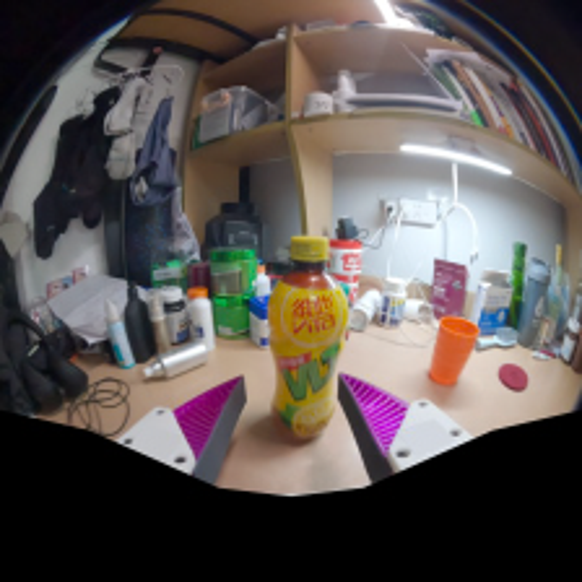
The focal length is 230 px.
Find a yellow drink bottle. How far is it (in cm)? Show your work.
Location: (310, 341)
Edge pixels: (271, 337), (344, 337)
Size in pixels = 344 - 271 = 73 px
True size ~ 5.8 cm
Distance from the camera = focal length * true size / size in pixels = 230 * 5.8 / 73 = 18.3 cm
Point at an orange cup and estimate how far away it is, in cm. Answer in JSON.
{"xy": [455, 352], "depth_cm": 25.8}
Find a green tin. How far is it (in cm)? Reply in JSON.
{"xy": [229, 289], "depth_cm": 41.4}
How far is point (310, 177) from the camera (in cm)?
51.4
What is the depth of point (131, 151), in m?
0.333
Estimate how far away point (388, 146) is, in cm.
48.2
